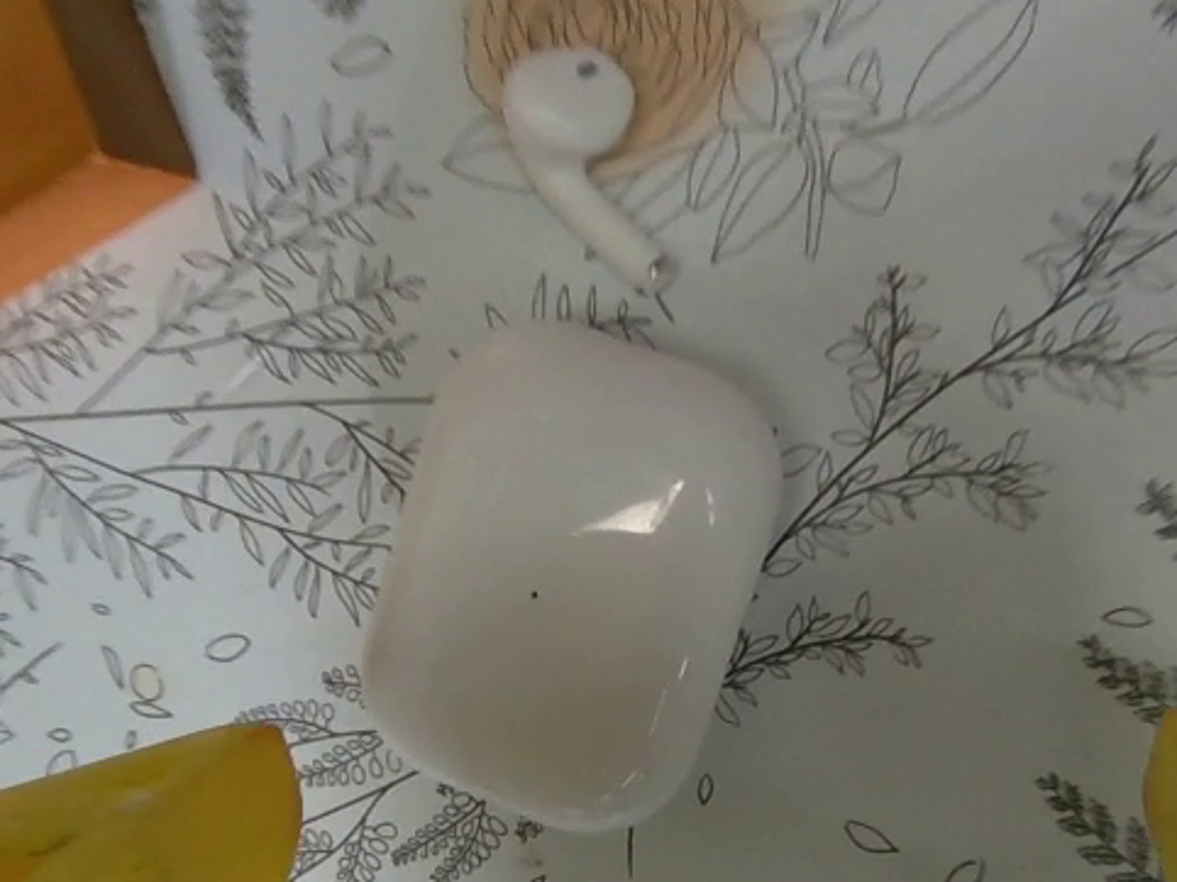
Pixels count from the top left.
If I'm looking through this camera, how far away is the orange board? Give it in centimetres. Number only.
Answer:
13
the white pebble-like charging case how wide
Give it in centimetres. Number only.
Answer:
4
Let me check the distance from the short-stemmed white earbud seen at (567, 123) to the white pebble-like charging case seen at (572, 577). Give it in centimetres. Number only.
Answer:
6
